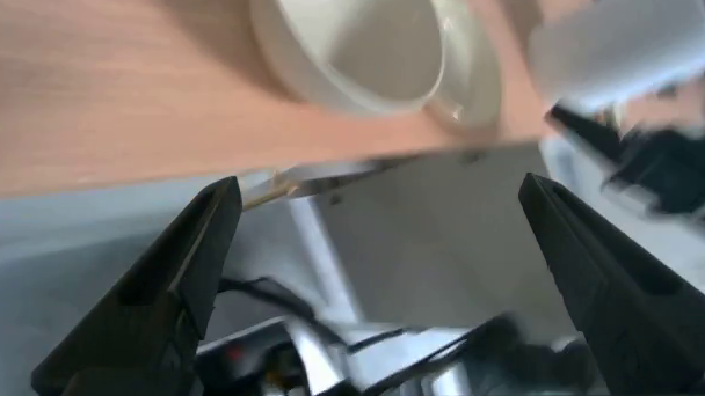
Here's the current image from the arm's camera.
Input: Report the point-to-point distance between the deep bowl at (356, 50) and the shallow bowl at (472, 79). (Unit: inches) Just the number.
Output: 7.7
Input: Report the point-to-point distance between the spot at pixel (393, 14) and the spot at pixel (34, 193). (Unit: inches) Just the number.
Output: 9.8
Input: Report the point-to-point distance between the spot at pixel (580, 42) and the spot at pixel (450, 204). (Unit: inches) Just the number.
Output: 13.1
Input: Report the point-to-point distance between the spot at pixel (350, 248) and the spot at pixel (547, 166). (Unit: inches) Just the number.
Output: 21.6
Input: Let me know the depth of the deep bowl at (356, 50). (Unit: inches) Just the number.
Output: 11.6
Input: What's the depth to the shallow bowl at (472, 79)? (Unit: inches) Just the number.
Output: 17.1
Input: Is the spot at pixel (450, 204) less than 20 inches out from the lens? Yes or no?
Output: no
